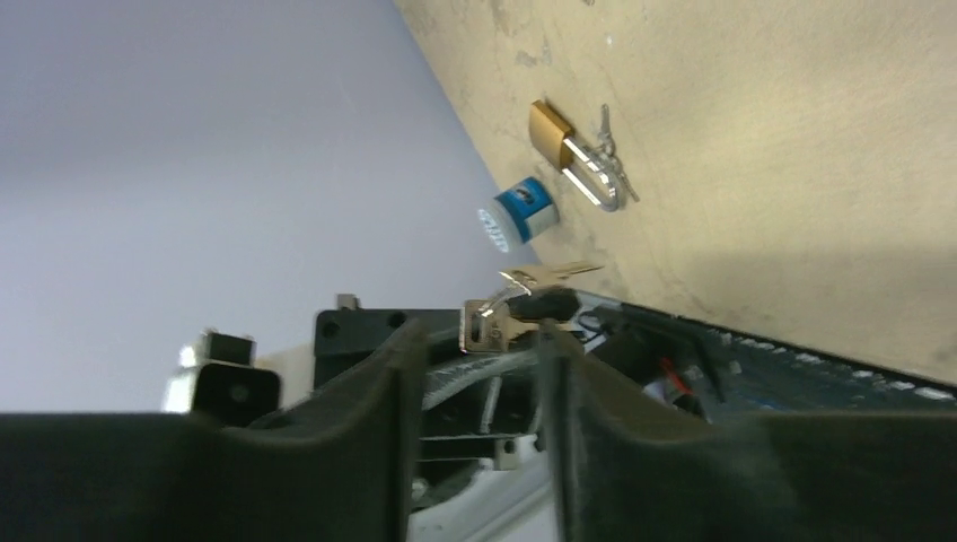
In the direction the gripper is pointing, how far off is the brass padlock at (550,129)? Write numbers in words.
twenty-eight centimetres

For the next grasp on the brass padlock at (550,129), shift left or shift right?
right

